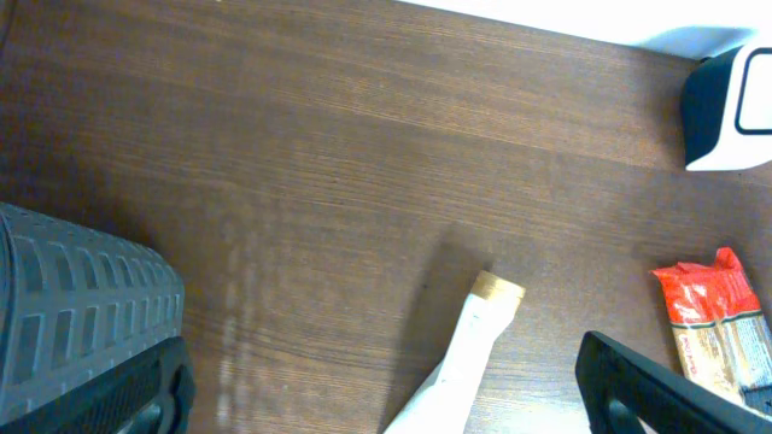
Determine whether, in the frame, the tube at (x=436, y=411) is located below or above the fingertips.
Below.
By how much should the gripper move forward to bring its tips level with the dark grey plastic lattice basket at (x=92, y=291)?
12.3 cm.
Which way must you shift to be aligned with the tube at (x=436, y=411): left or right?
Right.
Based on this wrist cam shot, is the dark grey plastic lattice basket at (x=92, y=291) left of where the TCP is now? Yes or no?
Yes.
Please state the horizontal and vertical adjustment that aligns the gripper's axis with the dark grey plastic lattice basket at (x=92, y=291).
18.1 cm left, 7.3 cm down.
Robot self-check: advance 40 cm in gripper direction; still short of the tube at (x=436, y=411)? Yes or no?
No.
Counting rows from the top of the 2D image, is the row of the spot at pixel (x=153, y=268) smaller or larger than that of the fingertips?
Smaller.
